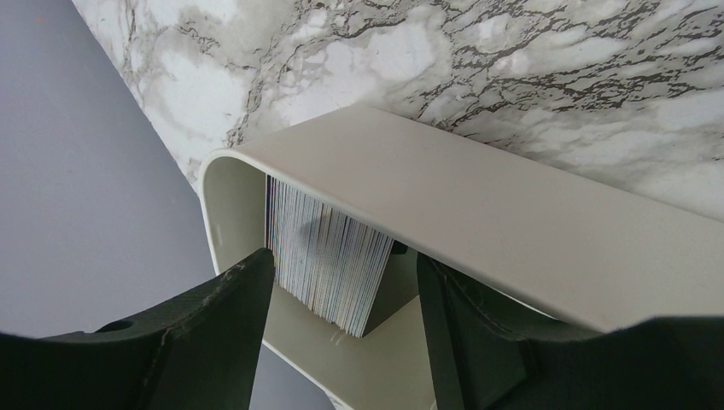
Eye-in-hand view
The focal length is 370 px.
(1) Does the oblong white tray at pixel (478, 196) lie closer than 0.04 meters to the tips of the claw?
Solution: No
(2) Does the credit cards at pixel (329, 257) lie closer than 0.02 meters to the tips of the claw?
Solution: Yes
